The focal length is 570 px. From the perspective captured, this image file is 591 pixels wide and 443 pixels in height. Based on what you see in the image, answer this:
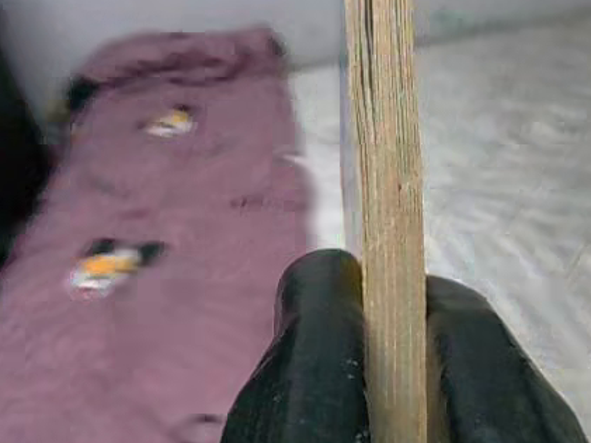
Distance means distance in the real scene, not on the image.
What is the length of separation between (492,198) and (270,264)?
12.65 inches

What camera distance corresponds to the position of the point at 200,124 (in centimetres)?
112.4

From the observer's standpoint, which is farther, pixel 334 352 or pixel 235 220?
pixel 235 220

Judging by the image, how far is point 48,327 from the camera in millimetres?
702

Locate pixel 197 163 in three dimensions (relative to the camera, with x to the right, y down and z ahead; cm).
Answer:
(-16.5, -9.8, 98.5)

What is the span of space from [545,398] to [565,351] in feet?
1.747

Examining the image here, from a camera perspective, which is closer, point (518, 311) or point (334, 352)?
point (334, 352)

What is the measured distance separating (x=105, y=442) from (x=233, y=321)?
0.172 meters

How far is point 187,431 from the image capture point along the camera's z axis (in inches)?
20.02

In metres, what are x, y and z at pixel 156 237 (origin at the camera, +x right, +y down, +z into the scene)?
(-0.195, 0.024, 0.820)

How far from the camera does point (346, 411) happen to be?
0.059m

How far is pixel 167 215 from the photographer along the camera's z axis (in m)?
0.864

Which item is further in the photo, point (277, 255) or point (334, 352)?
point (277, 255)

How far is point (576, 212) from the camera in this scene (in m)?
0.711

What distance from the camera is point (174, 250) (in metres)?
0.782

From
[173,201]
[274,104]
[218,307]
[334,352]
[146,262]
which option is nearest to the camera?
[334,352]

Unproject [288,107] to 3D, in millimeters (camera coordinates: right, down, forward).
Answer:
(-13, -226, 1148)

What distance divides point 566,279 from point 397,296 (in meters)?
0.613

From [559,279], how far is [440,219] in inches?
7.36

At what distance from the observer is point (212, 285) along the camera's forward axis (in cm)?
69.5

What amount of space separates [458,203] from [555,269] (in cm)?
18.5

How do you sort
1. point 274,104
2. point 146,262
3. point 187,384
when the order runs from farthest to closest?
point 274,104 → point 146,262 → point 187,384

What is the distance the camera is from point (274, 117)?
1.097 metres
